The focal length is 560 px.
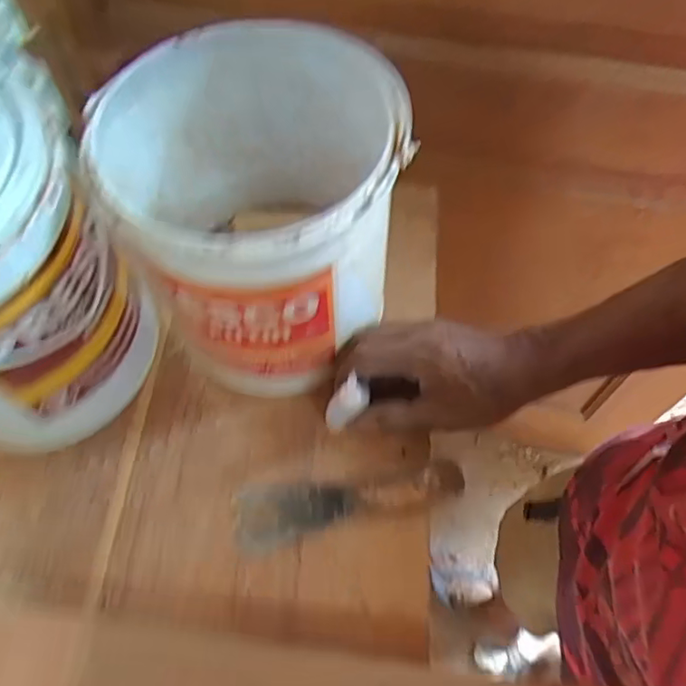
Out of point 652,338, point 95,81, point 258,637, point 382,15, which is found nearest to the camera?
point 258,637

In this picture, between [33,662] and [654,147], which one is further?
[654,147]

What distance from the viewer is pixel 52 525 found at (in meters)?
0.407

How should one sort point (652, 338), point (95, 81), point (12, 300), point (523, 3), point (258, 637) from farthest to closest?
1. point (95, 81)
2. point (523, 3)
3. point (652, 338)
4. point (258, 637)
5. point (12, 300)

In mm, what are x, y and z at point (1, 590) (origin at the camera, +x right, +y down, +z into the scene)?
(-233, 169, 385)

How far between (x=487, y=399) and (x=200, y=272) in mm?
213

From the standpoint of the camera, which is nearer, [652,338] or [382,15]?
[652,338]

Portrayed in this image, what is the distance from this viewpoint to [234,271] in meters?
0.302

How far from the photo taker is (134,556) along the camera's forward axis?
0.397 meters

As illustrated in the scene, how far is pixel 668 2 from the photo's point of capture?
1.634ft

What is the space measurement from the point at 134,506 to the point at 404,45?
0.497 m

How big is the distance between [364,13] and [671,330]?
462mm

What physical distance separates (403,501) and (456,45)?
469 mm

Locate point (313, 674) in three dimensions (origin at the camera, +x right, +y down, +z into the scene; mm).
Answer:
(-17, 197, 336)

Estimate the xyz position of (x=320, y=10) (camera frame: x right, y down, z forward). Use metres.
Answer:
(-0.024, -0.359, 0.609)

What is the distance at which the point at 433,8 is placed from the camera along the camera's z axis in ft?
1.911

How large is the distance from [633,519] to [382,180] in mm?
318

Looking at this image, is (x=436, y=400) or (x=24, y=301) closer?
(x=24, y=301)

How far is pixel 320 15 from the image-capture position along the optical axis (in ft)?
2.044

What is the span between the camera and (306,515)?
1.332 feet

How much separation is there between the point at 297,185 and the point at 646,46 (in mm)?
369

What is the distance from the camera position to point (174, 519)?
40.9cm

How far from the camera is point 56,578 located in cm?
38.9
